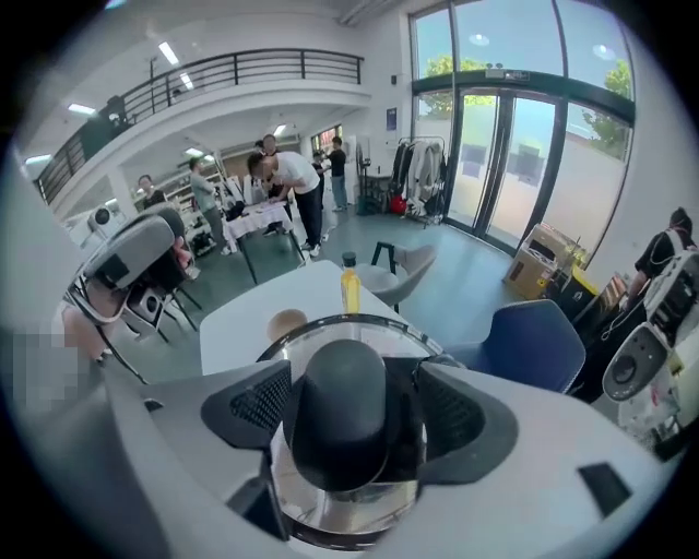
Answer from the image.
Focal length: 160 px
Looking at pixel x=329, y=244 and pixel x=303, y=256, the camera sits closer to pixel x=303, y=256.
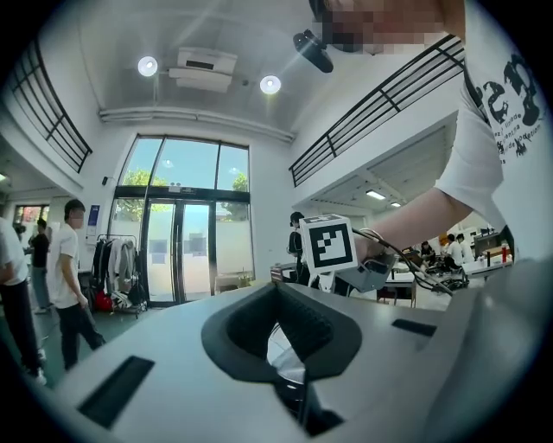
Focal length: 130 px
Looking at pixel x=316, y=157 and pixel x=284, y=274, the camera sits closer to pixel x=284, y=274.
